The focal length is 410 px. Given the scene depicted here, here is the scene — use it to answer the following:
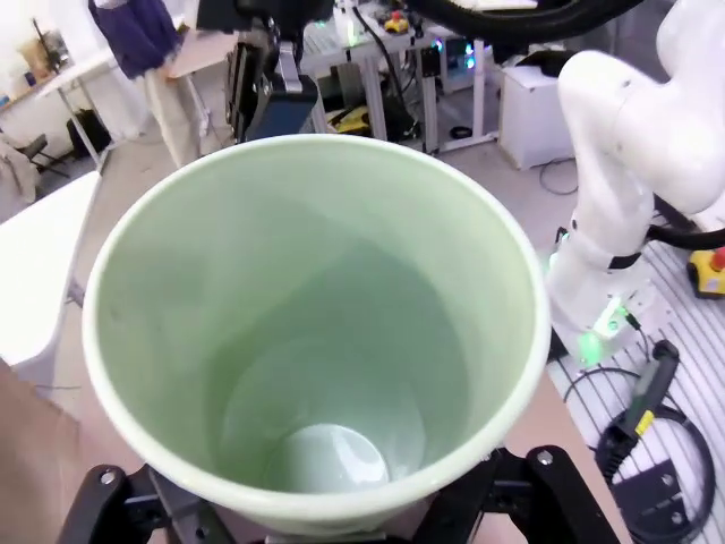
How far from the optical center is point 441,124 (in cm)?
230.4

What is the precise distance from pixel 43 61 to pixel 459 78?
10.597 feet

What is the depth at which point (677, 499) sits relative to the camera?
0.384 m

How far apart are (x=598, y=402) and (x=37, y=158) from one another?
4.151m

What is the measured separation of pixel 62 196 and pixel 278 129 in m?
1.042

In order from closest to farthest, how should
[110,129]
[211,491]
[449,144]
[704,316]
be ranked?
[211,491]
[704,316]
[449,144]
[110,129]

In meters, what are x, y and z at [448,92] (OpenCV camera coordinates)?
(0.639, -1.271, 2.527)

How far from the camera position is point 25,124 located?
100.05 inches

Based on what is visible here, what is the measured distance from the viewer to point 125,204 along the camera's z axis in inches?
91.44

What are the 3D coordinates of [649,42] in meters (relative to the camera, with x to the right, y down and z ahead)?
(2.135, -1.718, 2.033)

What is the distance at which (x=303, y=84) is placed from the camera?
0.214 metres

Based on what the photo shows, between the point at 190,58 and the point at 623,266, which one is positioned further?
the point at 190,58

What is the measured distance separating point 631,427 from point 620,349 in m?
0.153

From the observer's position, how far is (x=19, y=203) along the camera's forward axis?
247.0 cm

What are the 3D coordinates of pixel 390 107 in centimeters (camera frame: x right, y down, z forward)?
(18.4, -86.3, 191.5)

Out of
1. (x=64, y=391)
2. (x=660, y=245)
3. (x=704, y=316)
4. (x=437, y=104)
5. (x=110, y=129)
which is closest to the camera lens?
(x=704, y=316)

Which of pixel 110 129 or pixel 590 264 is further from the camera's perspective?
pixel 110 129

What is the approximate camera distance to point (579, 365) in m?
0.563

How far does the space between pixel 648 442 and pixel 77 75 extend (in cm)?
332.6

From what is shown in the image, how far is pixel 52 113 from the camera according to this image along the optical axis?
258.8cm

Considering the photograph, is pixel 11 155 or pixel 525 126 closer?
pixel 525 126

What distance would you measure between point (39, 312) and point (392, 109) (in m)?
1.764

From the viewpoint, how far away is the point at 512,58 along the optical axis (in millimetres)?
1864
